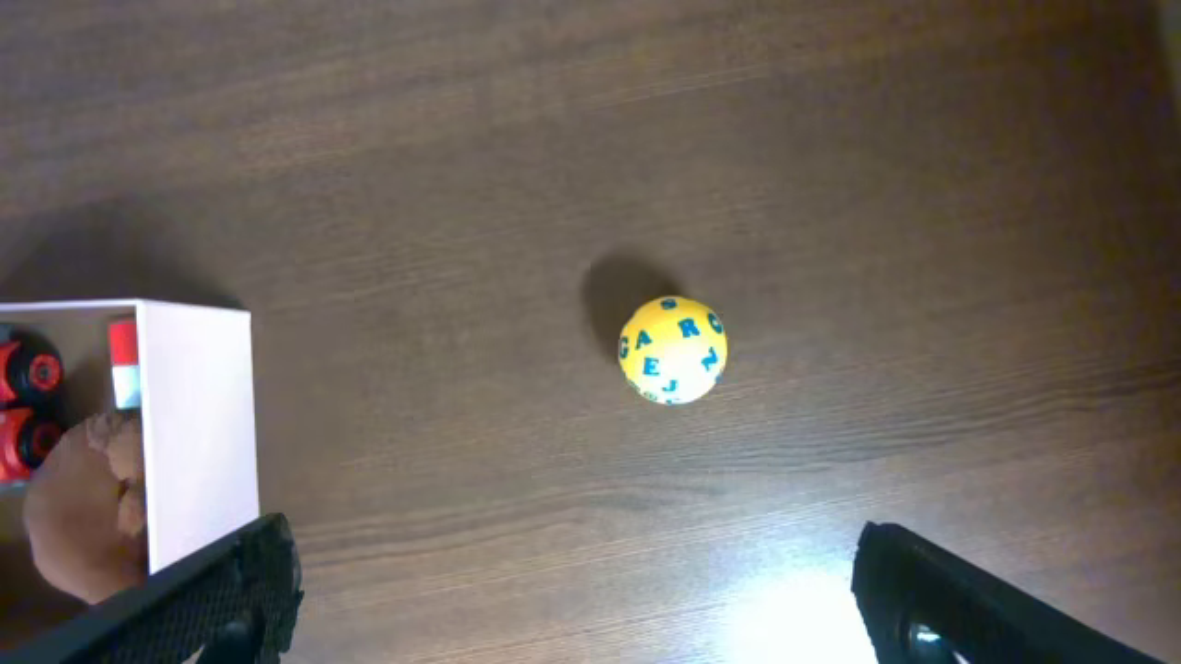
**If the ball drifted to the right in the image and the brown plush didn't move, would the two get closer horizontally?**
no

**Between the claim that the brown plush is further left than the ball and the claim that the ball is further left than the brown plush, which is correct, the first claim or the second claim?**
the first claim

